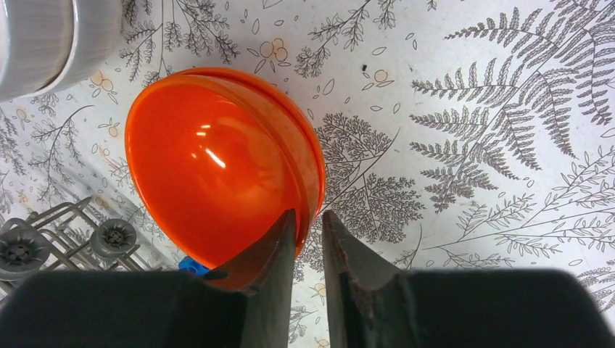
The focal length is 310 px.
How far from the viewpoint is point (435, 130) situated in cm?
19.2

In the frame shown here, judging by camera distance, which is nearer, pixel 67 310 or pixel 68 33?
pixel 67 310

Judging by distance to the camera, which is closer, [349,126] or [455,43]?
[455,43]

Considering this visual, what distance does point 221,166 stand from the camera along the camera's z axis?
194 millimetres

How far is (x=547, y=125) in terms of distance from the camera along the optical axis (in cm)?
17.6

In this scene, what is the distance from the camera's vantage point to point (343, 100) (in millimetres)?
197

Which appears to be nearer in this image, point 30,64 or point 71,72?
point 30,64

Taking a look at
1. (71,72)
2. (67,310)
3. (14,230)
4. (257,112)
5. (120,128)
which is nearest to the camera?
(67,310)

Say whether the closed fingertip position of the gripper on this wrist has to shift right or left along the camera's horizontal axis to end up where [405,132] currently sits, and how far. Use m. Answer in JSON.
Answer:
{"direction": "right", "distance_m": 0.060}

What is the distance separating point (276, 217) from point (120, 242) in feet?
0.496

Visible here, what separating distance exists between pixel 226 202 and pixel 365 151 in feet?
0.314

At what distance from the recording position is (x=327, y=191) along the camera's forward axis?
22.6 centimetres

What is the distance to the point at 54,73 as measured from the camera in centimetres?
15.7

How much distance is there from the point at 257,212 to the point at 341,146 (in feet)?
0.231

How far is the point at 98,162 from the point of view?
0.265 metres

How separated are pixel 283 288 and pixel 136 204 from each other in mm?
233

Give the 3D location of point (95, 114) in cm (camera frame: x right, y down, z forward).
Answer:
(-17.0, -5.0, 24.5)

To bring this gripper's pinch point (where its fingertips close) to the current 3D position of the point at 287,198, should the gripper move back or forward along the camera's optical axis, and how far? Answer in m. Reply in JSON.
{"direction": "forward", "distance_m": 0.033}

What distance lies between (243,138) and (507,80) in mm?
152

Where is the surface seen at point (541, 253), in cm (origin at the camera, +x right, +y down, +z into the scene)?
(15.6, 5.1, 21.0)

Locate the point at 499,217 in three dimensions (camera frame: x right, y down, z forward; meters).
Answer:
(0.125, 0.027, 0.206)

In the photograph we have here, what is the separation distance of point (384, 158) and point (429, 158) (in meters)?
0.029

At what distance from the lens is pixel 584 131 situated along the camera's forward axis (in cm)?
17.3

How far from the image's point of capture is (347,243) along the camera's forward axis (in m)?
0.099

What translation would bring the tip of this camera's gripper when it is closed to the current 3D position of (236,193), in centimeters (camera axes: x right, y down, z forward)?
(-4.6, -0.8, 4.6)

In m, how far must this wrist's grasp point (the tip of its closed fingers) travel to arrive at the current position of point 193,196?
0.086

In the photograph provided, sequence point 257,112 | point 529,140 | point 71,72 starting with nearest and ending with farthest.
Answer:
1. point 257,112
2. point 71,72
3. point 529,140
